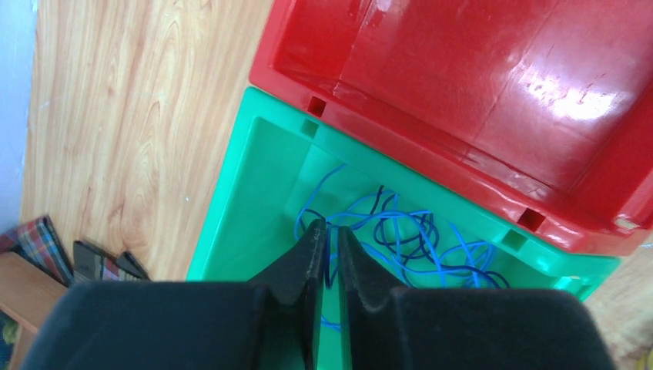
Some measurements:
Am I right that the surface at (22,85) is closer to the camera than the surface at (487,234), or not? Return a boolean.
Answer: false
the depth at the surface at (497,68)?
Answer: 17.4 centimetres
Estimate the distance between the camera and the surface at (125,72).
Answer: 27.0 centimetres
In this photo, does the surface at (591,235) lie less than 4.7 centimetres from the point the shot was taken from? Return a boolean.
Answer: false
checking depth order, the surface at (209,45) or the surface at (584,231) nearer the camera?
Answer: the surface at (584,231)
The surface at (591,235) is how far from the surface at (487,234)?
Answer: 3.3 centimetres
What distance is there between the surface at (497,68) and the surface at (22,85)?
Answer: 40.4 centimetres
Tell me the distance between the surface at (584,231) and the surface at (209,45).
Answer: 24.4 centimetres
